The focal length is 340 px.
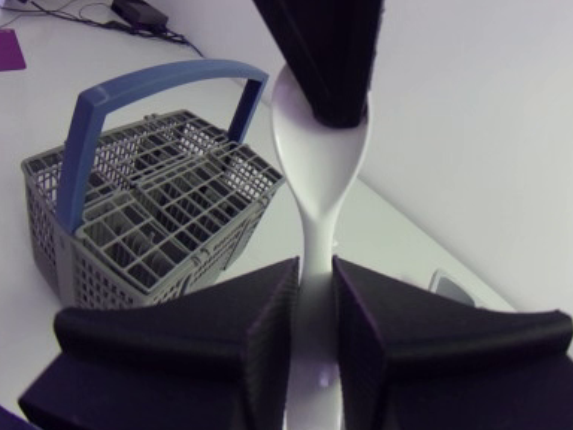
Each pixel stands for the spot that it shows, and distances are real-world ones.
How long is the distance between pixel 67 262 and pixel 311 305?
0.609ft

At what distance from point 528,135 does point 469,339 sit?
678 mm

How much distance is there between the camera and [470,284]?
0.616 metres

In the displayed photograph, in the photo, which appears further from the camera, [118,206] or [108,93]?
[118,206]

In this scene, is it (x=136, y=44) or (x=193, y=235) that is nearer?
(x=193, y=235)

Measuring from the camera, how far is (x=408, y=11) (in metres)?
0.580

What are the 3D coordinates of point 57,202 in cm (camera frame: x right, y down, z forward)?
(-14.2, -0.3, 17.5)

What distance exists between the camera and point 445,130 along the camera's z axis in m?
0.620

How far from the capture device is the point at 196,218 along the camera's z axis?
0.815 feet

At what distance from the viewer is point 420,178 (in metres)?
0.682

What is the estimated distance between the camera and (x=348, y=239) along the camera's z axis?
54.8 centimetres

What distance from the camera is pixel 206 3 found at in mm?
871

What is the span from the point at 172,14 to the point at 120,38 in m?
0.286

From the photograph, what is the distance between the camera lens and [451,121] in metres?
0.608

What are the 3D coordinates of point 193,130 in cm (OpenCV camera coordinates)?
(-10.0, -8.7, 34.4)

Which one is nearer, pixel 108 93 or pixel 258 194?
pixel 108 93

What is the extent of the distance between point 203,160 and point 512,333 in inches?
11.81

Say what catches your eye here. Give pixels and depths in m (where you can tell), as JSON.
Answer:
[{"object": "white plastic spoon", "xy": [320, 163]}, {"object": "grey lattice cutlery basket", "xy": [139, 217], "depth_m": 0.225}]
